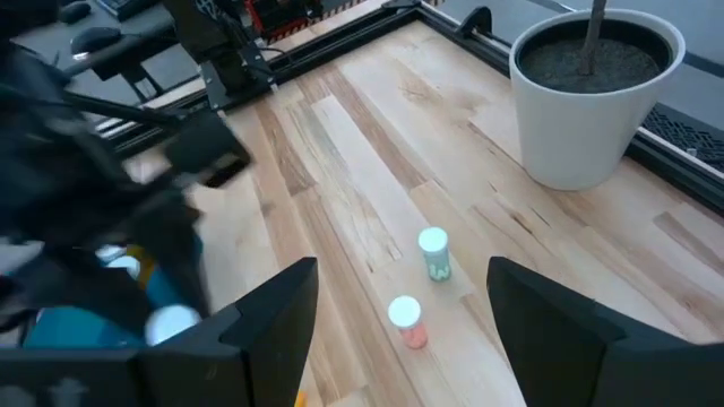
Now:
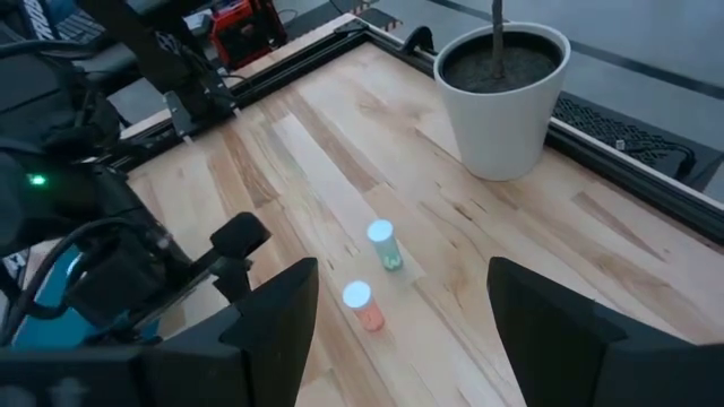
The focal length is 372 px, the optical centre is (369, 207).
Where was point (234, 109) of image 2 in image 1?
[272, 84]
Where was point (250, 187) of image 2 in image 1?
[285, 171]
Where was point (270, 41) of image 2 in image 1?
[309, 12]
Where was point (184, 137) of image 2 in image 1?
[218, 111]
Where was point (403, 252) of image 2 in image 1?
[452, 262]
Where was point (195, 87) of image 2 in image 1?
[232, 58]
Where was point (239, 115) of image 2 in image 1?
[276, 92]
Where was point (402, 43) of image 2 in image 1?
[458, 24]
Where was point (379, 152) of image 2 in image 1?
[427, 144]
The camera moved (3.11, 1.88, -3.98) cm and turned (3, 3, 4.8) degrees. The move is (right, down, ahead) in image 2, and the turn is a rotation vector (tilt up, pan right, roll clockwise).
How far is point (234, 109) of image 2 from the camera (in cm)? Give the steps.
Same point in image 1: (272, 84)
Lens distortion: small
Without the rotation = (272, 84) rotated by (-3, -3, -4.8) degrees = (243, 113)
Disparity in x = 243 - 234 = 9 px, too small to triangulate
Estimated depth ~ 72.0 cm
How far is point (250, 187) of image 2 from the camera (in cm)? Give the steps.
Same point in image 1: (285, 171)
Lens distortion: small
Without the rotation = (285, 171) rotated by (-3, -3, -4.8) degrees = (263, 198)
Disparity in x = 263 - 250 = 13 px
Pixels from centre = 263 - 369 = -106 px
Depth = (focal length * move right - pixels from centre * move ahead) / disparity = (372 * 3.11 - (-106) * (-3.98)) / 13 = (1156.92 - 421.88) / 13 = 735.04 / 13 = 56.5 cm
